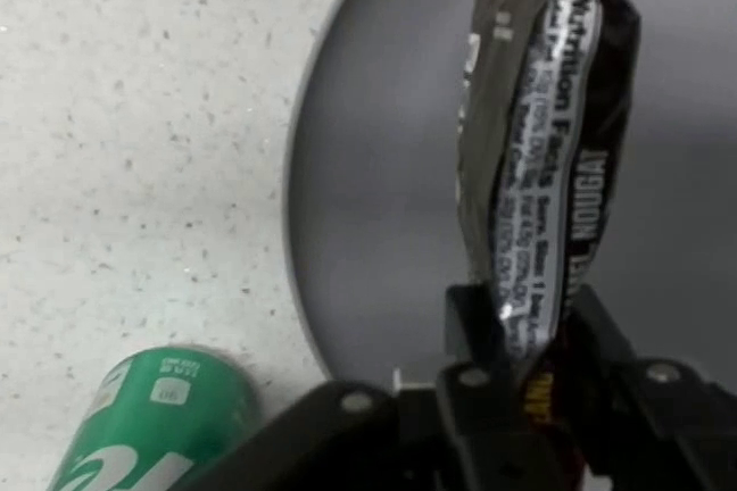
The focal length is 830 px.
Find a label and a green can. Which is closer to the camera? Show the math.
Label: pixel (553, 191), depth ≈ 13.6 cm
Green can: pixel (174, 416), depth ≈ 24.6 cm
Comparison: 13.6 < 24.6
Closer: label
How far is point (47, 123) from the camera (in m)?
0.254
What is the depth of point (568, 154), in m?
0.133
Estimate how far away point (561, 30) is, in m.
0.125
